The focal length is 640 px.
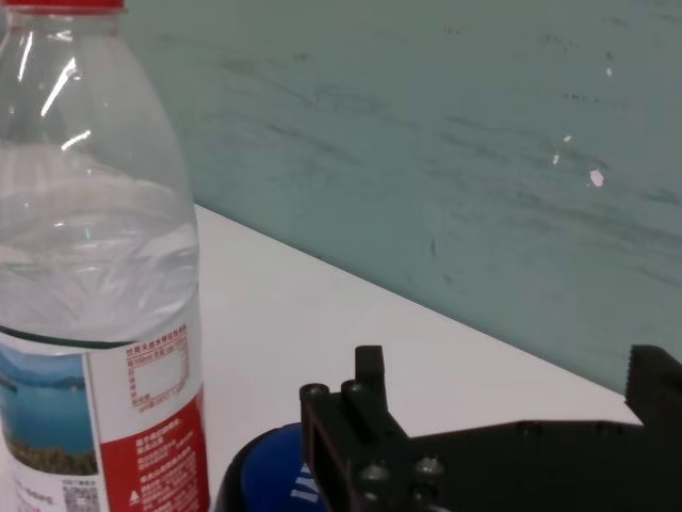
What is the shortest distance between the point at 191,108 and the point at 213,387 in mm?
356

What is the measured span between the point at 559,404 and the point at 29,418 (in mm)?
290

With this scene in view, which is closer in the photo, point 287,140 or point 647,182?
point 647,182

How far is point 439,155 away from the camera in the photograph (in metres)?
0.442

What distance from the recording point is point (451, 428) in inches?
13.84

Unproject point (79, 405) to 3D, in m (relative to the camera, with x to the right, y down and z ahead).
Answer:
(-0.076, 0.039, 0.183)

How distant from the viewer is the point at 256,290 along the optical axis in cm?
49.3

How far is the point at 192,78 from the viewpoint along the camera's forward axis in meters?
0.624

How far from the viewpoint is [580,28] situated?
0.354 m

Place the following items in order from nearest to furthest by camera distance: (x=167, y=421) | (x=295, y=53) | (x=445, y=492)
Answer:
(x=445, y=492), (x=167, y=421), (x=295, y=53)

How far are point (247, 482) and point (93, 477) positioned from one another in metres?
0.076

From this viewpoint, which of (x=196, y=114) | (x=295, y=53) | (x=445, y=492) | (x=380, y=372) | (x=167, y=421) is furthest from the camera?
(x=196, y=114)

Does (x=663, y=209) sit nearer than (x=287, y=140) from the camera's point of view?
Yes

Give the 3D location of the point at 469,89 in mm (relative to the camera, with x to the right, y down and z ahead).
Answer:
(76, -112, 412)

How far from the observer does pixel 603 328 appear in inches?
15.38

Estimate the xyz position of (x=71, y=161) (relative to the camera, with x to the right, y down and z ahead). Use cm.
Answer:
(-7.3, -2.7, 16.9)

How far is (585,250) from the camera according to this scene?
0.386m

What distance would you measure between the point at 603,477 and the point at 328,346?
12.62 inches

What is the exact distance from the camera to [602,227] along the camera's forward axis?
0.375m

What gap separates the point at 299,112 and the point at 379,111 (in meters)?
0.088

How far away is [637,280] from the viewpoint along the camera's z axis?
368 millimetres

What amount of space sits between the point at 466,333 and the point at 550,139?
0.468 feet

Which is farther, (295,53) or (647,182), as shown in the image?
(295,53)
